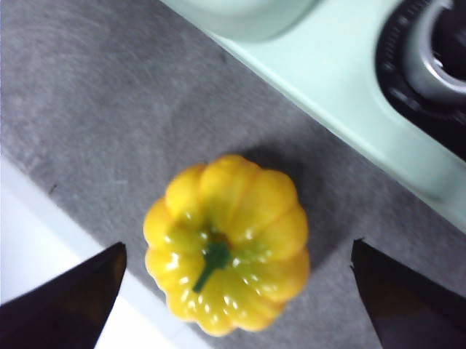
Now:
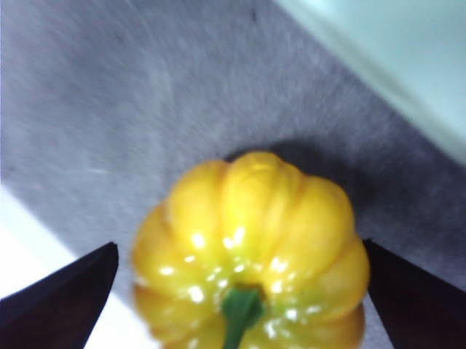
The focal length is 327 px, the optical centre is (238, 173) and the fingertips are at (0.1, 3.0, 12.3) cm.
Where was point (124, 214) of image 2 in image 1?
[140, 213]
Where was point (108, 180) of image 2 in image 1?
[128, 188]
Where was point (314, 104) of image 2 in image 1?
[273, 118]
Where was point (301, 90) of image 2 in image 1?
[262, 109]
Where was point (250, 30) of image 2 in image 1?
[221, 69]
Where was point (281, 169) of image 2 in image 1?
[242, 164]
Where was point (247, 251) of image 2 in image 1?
[218, 218]
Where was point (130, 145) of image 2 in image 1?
[142, 160]
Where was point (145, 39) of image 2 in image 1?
[148, 81]
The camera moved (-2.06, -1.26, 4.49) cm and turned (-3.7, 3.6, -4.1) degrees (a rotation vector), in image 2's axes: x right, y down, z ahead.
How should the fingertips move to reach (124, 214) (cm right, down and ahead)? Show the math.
Same point in image 1: (140, 213)
Lens distortion: small
Without the rotation = (140, 213) rotated by (3.7, -3.6, 4.1) degrees = (116, 184)
Shift in y = 184 - 214 = -30 px
Pixels from centre = 184 - 173 = 11 px
Depth = (focal length × move down - pixels from centre × move ahead) / shift = (327 × (-1.26) - 11 × 4.49) / (-30) = (-412.02 - 49.39) / (-30) = -461.41 / (-30) = 15.4 cm
Right of the camera = (x - centre x) × depth / focal length = (124 - 238) × 15.4 / 327 = -5.4 cm
Down from the camera = (y - centre y) × depth / focal length = (214 - 173) × 15.4 / 327 = 1.9 cm
From the fingertips = (right, down, depth) - fingertips = (-5.4, 1.9, 15.4) - (0.1, 3.0, 12.3) = (-5.5, -1.1, 3.1) cm
Between the fingers? no
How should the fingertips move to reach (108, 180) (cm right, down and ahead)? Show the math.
Same point in image 1: (128, 188)
Lens distortion: small
Without the rotation = (128, 188) rotated by (3.7, -3.6, 4.1) degrees = (105, 158)
Shift in y = 158 - 180 = -22 px
Pixels from centre = 158 - 173 = -15 px
Depth = (focal length × move down - pixels from centre × move ahead) / shift = (327 × (-1.26) - (-15) × 4.49) / (-22) = (-412.02 - (-67.35)) / (-22) = -344.67 / (-22) = 15.7 cm
Right of the camera = (x - centre x) × depth / focal length = (108 - 238) × 15.7 / 327 = -6.2 cm
Down from the camera = (y - centre y) × depth / focal length = (180 - 173) × 15.7 / 327 = 0.3 cm
From the fingertips = (right, down, depth) - fingertips = (-6.2, 0.3, 15.7) - (0.1, 3.0, 12.3) = (-6.3, -2.7, 3.4) cm
Between the fingers? no
